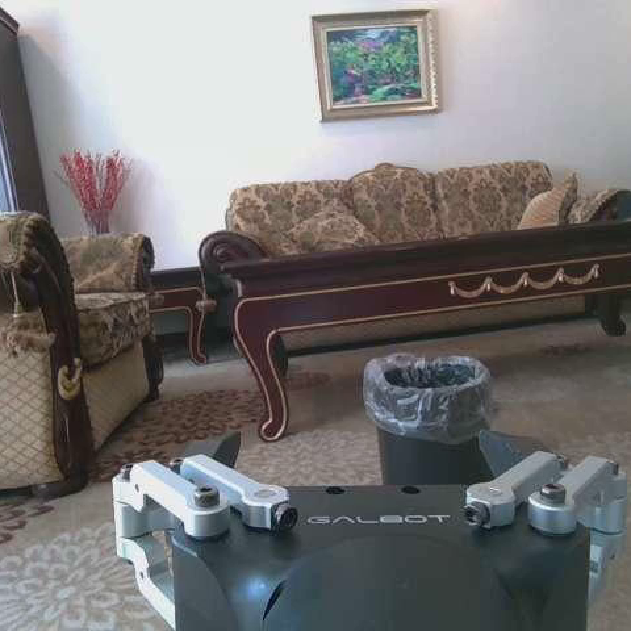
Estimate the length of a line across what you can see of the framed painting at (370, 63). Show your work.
Actual span ≈ 81.2 cm
Edge pixels: (315, 68), (437, 59)
Span in the image = √((437 - 315)² + (68 - 59)²) = 122 px
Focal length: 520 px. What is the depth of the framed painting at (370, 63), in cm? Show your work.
Depth = focal length · actual span / span in the image = 520 · 81.2 / 122 = 346.1 cm
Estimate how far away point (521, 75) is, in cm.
350.9
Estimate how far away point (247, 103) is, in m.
3.351
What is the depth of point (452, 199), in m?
3.241
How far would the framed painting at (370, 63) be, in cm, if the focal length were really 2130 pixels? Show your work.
Depth = focal length · actual span / span in the image = 2130 · 81.2 / 122 = 1417.7 cm
